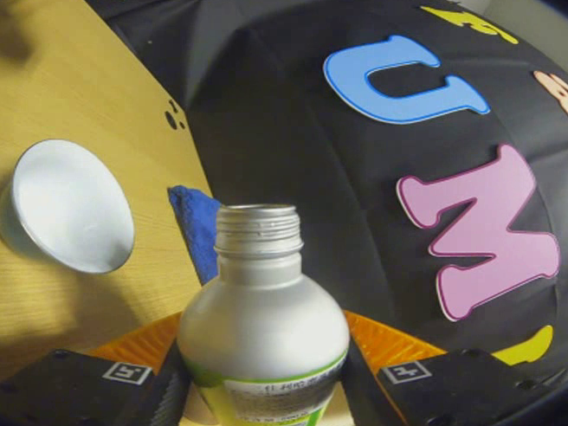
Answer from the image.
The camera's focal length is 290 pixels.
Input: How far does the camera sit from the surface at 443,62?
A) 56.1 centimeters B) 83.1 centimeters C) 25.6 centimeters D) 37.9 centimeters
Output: A
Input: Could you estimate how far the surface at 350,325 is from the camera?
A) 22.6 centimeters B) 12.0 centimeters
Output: B
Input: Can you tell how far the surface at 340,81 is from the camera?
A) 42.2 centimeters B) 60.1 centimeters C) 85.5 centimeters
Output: B
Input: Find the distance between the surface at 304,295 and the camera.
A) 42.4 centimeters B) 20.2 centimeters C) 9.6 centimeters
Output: C
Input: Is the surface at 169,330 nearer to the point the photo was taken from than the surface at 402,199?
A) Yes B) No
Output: A
